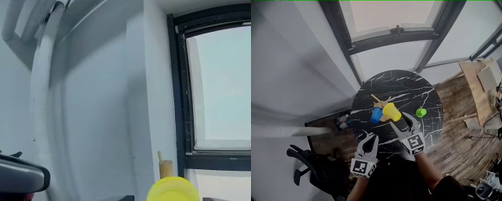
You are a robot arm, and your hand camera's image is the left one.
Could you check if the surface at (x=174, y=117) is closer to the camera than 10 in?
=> No.
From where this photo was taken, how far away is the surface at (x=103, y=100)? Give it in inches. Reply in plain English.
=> Estimated at 24.9 in.
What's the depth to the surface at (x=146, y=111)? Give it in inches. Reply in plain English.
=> About 17.1 in.
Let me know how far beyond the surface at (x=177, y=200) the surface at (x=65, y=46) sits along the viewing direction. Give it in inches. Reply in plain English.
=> Approximately 39.9 in.
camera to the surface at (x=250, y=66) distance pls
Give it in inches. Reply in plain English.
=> Maybe 18.0 in.
